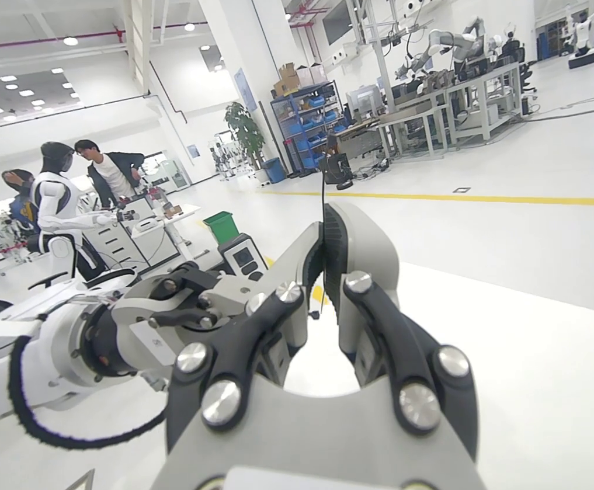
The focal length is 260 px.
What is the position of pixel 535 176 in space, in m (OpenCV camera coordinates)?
(1.962, -0.567, 1.897)

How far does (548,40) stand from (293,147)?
17.362ft

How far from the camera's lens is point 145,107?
19.540ft

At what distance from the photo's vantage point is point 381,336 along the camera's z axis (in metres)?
0.074

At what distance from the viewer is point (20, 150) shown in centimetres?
526.7

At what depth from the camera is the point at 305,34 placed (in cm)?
561.0

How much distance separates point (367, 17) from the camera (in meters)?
3.277

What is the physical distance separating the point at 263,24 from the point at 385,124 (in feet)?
8.045

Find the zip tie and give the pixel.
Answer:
[323, 194]

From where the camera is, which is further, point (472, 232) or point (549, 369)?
point (472, 232)

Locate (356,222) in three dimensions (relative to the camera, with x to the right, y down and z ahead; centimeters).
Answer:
(2.5, -1.0, 10.6)

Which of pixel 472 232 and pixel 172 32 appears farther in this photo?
pixel 172 32

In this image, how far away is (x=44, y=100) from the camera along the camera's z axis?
210.25 inches

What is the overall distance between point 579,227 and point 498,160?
1.454 meters

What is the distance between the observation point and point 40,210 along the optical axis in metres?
2.100

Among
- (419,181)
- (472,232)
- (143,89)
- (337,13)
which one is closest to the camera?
(472,232)

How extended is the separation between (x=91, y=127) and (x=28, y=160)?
1209 mm

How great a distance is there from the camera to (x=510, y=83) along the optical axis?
3072mm
